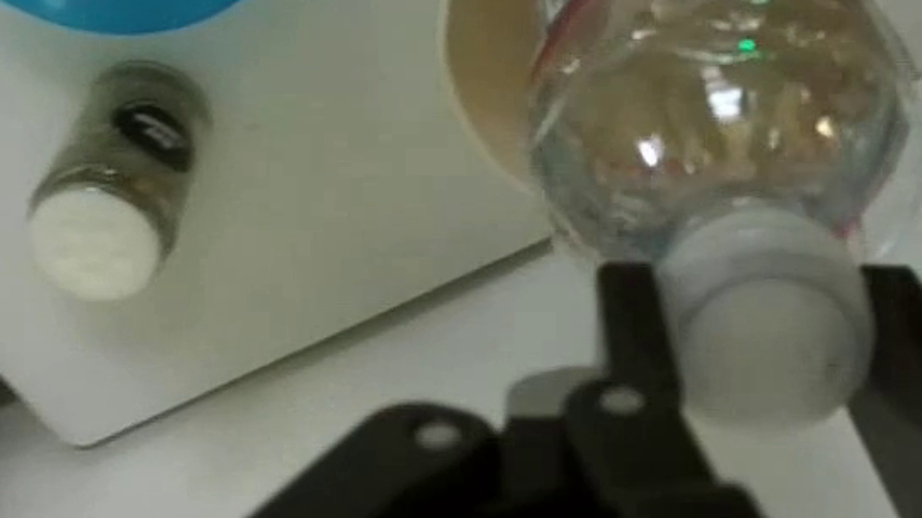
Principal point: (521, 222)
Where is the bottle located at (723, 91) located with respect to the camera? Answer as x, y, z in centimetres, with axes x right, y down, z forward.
(3.0, -1.9, 18.6)
